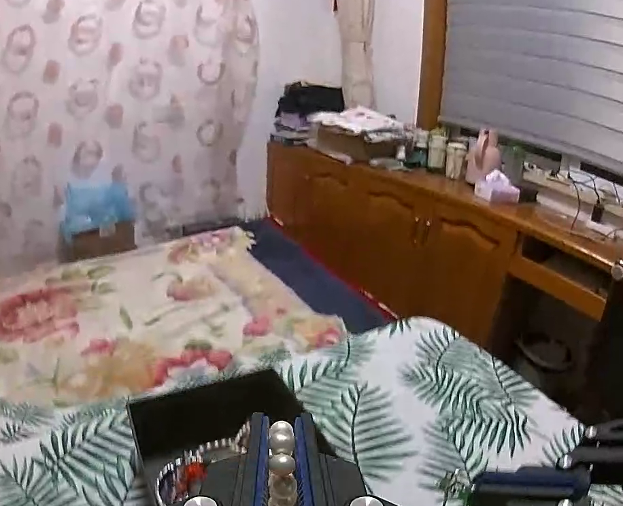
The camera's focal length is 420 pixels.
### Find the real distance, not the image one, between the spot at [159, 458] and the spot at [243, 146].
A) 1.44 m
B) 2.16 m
B)

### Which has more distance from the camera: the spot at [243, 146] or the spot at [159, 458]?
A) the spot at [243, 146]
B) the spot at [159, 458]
A)

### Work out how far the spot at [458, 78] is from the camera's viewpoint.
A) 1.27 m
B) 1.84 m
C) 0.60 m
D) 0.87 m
B)

